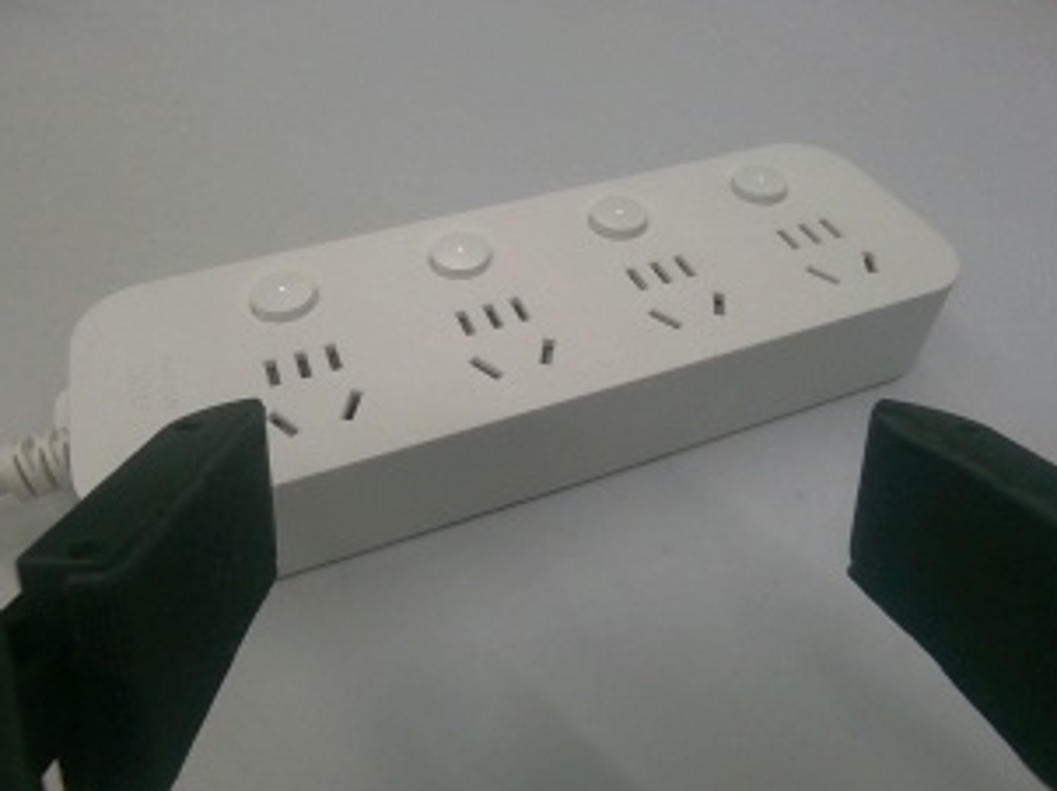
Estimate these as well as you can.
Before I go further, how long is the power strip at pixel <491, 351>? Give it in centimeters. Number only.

20.0

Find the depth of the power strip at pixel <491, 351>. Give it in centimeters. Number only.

16.0

